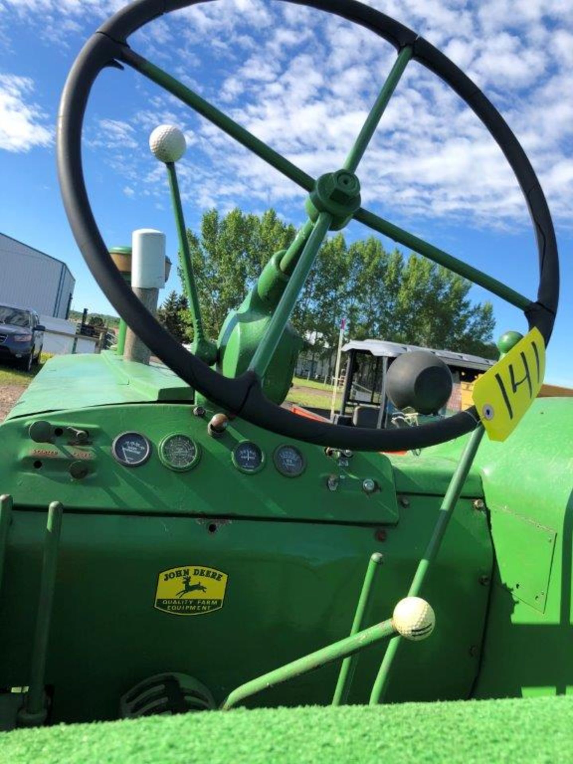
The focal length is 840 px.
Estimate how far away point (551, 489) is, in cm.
89.0
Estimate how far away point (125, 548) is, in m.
0.818
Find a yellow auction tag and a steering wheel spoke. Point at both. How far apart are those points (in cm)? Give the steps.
Yellow auction tag: pixel (510, 386), depth ≈ 77.7 cm
Steering wheel spoke: pixel (441, 258), depth ≈ 82.9 cm
Offset in the image plane ≈ 13.7 cm
Depth offset = 82.9 − 77.7 = 5.2 cm
Straight-line distance = √(offset in the image plane² + depth offset²) = √(13.7² + 5.2²) = 14.7 cm
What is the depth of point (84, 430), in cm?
83.5
